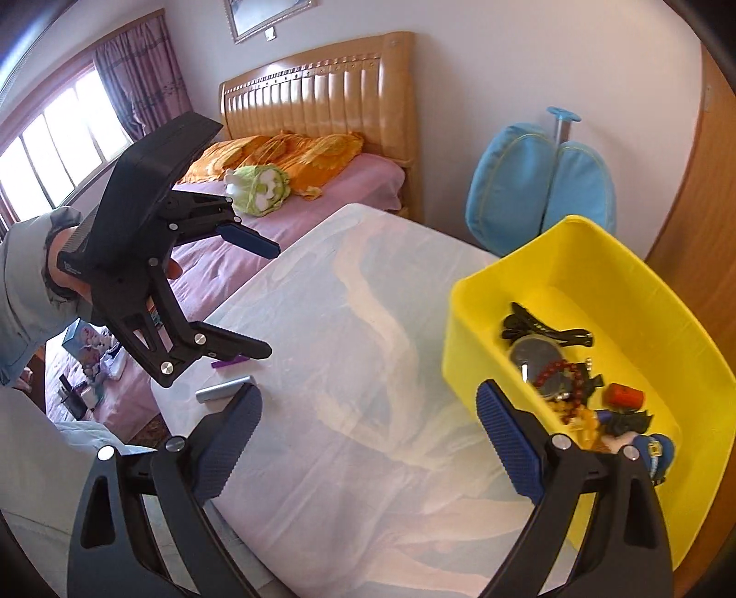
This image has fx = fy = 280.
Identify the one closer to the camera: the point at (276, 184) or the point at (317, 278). The nearer one is the point at (317, 278).
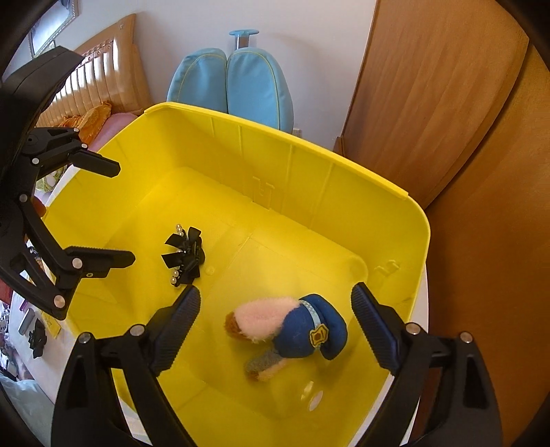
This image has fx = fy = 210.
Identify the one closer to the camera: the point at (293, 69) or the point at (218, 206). The nearer one is the point at (218, 206).
